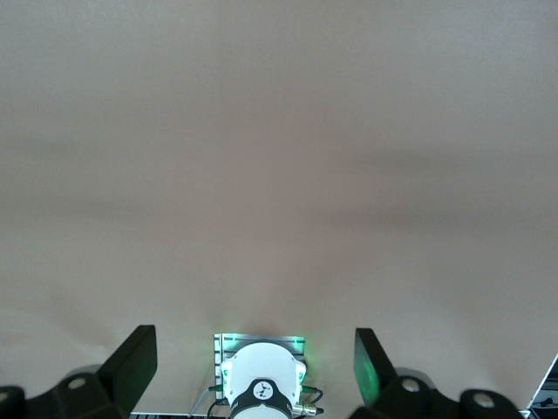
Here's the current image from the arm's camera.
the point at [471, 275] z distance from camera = 66.5 centimeters
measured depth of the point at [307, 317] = 70.4 centimeters
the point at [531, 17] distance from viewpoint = 48.5 centimeters
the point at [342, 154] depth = 56.5 centimeters
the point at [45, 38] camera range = 49.1 centimeters
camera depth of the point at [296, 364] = 72.7 centimeters
